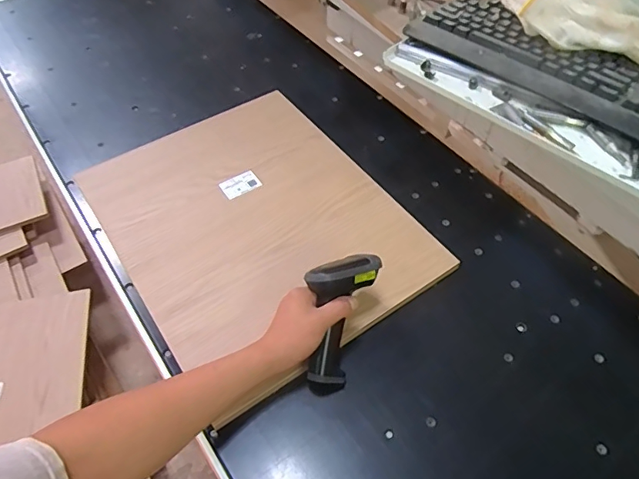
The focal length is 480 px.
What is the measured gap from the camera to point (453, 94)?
65.0 centimetres

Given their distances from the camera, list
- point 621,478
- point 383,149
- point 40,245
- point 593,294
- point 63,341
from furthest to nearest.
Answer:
point 40,245, point 63,341, point 383,149, point 593,294, point 621,478

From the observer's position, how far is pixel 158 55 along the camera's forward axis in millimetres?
1092

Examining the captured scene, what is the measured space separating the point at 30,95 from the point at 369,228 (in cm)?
79.5

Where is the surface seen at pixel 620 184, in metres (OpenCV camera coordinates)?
(0.332, -0.061, 0.534)

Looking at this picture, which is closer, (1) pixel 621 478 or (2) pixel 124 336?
(1) pixel 621 478

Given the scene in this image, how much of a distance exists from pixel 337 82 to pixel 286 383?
0.66m

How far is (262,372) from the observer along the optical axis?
0.55 metres

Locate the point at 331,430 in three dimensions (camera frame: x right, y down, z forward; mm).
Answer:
(15, 232, 591)

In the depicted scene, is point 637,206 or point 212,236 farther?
point 637,206

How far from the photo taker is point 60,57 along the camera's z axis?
44.18 inches

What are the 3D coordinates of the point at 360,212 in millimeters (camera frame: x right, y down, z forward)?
(66, -44, 773)

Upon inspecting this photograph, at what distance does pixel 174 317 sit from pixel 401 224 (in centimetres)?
36.1

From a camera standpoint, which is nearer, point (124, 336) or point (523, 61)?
point (523, 61)

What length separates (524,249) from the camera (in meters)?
0.75

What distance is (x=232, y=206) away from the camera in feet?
2.57

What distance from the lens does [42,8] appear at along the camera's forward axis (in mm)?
1299

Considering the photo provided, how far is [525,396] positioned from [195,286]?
1.519ft

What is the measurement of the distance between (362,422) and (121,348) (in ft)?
4.56

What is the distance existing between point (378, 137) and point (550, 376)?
50.2 cm

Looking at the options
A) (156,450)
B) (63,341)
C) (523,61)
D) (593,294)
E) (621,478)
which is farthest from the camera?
(63,341)

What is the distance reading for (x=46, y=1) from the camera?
1318 mm

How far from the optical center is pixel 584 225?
1.07 meters
